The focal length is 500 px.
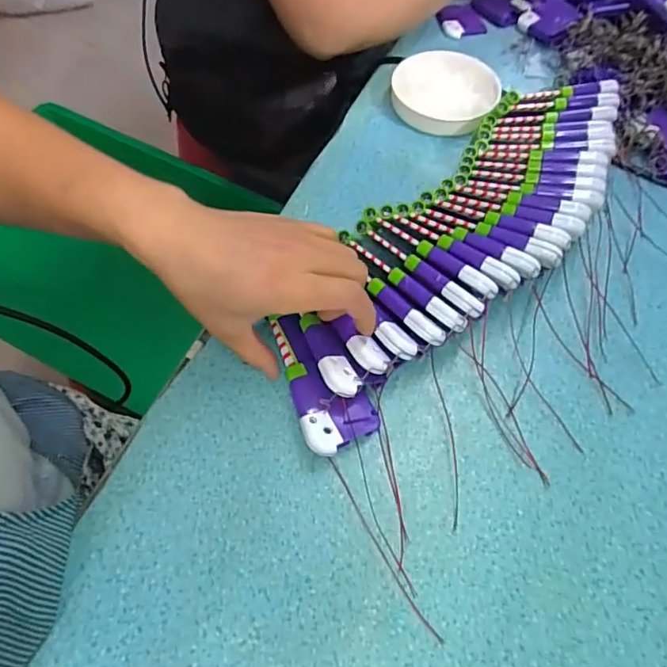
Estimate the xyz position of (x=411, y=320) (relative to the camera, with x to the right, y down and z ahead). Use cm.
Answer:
(5.4, -0.9, 34.6)

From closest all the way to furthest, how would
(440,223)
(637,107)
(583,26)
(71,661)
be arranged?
1. (71,661)
2. (440,223)
3. (637,107)
4. (583,26)

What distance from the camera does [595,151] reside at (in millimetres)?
433

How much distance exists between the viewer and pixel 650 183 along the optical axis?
0.491 metres

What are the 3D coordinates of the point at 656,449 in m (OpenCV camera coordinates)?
(0.227, 0.081, 0.358)

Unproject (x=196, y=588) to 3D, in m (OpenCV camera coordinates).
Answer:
(-0.080, 0.148, 0.294)

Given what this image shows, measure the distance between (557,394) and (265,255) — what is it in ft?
0.783

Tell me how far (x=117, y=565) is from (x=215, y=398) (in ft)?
0.379

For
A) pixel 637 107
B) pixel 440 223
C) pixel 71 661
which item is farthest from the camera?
pixel 637 107

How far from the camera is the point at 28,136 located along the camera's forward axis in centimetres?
30.5

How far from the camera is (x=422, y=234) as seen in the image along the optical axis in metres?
0.391

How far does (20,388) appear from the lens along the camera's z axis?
391 millimetres

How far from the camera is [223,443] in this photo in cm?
33.8

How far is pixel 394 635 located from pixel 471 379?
0.172 meters

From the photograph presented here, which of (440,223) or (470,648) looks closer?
(470,648)

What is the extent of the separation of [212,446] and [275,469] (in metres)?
0.045

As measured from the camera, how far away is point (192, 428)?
34.2cm

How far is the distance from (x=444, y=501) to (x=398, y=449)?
43 millimetres

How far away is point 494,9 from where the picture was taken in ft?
2.116

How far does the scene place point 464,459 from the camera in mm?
343

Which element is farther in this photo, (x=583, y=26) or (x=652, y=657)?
(x=583, y=26)

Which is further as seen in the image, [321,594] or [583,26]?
[583,26]

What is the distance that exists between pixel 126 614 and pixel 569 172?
1.497ft
